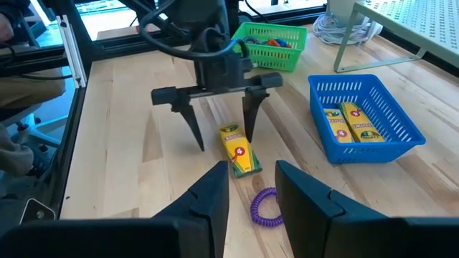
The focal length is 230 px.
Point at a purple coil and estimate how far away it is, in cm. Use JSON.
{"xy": [268, 222], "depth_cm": 26.6}
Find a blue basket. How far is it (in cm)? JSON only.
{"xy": [359, 89], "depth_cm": 39.1}
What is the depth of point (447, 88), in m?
0.44
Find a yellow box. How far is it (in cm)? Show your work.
Location: (241, 154)
Edge pixels: (227, 154), (250, 145)
Size in pixels = √((250 - 227)² + (154 - 145)²) = 25 px
Physical size ≈ 3.5 cm
Distance from the camera = focal length × physical size / size in pixels = 230 × 3.5 / 25 = 32.2 cm
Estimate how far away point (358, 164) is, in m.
0.33
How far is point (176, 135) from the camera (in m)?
0.38
